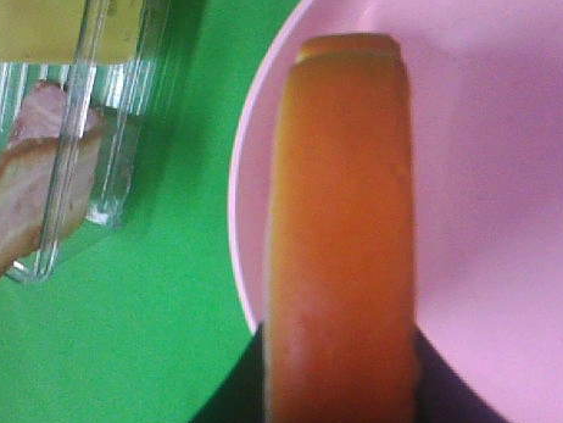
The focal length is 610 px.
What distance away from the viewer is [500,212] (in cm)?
19.8

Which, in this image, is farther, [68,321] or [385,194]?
[68,321]

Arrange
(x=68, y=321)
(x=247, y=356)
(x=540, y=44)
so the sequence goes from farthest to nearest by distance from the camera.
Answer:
(x=68, y=321), (x=540, y=44), (x=247, y=356)

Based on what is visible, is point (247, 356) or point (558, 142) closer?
point (247, 356)

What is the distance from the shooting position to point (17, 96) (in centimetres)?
28.8

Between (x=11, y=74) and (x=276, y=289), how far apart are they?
9.93 inches

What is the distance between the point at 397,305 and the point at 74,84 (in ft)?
0.545

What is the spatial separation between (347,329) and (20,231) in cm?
16.3

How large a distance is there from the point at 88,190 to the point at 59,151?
3.6 centimetres

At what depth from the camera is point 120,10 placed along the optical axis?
21.6 cm

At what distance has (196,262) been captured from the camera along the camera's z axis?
26.6 centimetres

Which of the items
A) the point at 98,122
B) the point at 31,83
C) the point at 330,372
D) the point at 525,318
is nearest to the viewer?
the point at 330,372

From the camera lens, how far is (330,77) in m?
0.081

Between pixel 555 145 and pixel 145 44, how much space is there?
160mm

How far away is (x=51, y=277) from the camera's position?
303 mm

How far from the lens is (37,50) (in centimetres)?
19.0

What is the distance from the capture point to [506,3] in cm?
18.4

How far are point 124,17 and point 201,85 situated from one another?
3.9 cm

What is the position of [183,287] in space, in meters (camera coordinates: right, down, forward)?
(-0.043, 0.033, 0.271)

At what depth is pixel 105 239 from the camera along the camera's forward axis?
284mm

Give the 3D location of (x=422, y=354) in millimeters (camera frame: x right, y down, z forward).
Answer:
(22, 23, 96)

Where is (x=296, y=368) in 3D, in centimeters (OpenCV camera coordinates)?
(0.2, 1.9, 7.5)

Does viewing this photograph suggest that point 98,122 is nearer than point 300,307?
No
